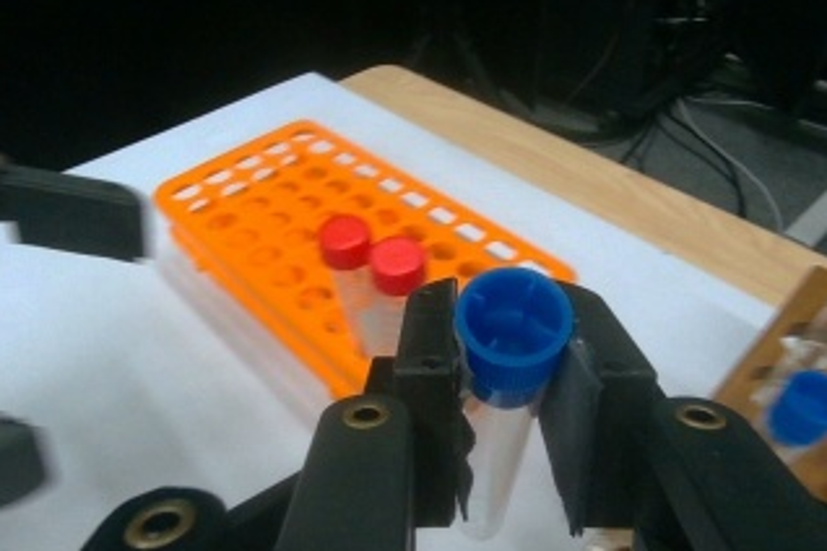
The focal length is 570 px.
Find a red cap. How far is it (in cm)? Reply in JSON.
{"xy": [396, 261], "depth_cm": 19.3}
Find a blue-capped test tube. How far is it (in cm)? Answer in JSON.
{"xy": [516, 315], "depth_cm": 9.2}
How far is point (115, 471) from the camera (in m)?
0.271
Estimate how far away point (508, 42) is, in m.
1.482
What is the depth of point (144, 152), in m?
0.474
